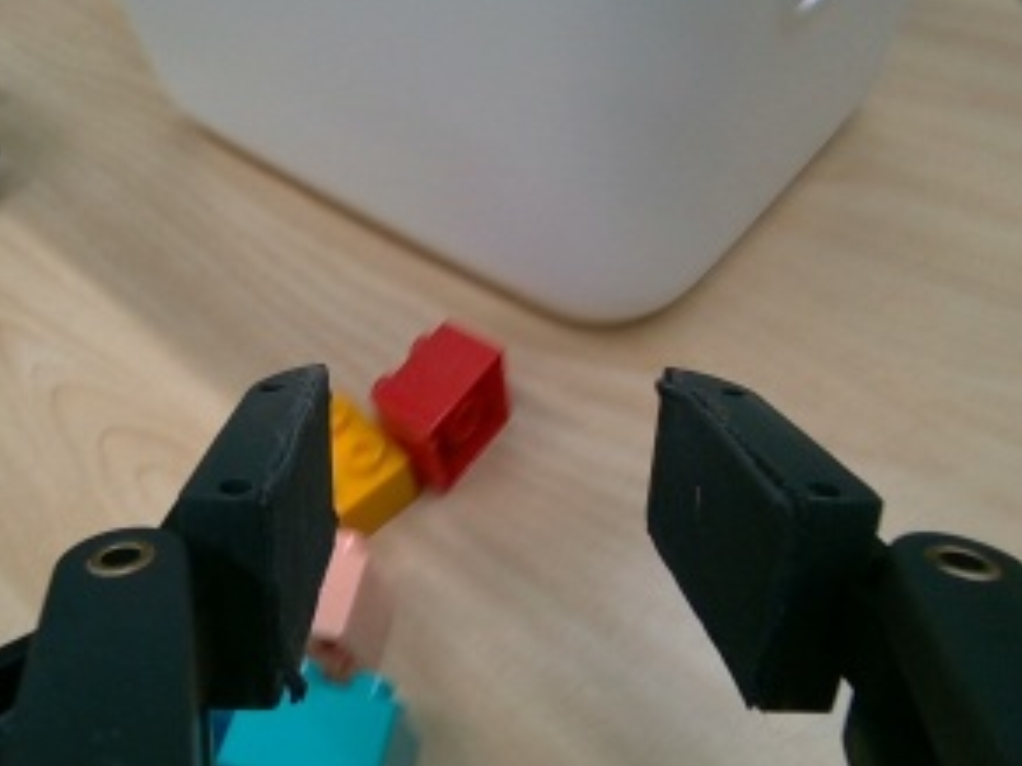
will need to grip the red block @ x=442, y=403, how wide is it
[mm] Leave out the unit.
34
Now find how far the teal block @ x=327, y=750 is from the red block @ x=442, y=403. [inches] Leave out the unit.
3.2
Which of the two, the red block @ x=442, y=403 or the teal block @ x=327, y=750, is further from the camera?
red block
